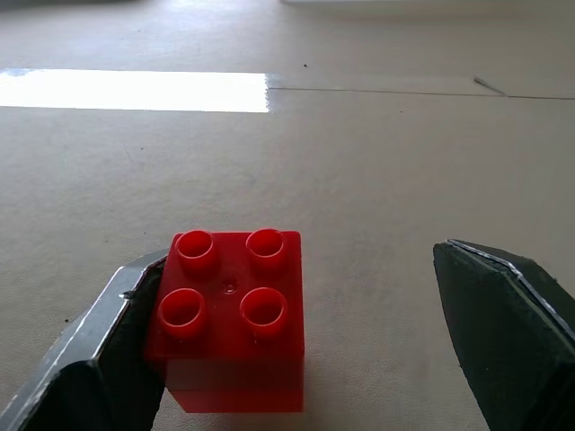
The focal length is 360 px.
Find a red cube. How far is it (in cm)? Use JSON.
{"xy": [225, 343], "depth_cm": 7.0}
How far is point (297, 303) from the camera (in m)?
0.077
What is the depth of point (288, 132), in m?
0.196
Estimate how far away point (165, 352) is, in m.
0.071
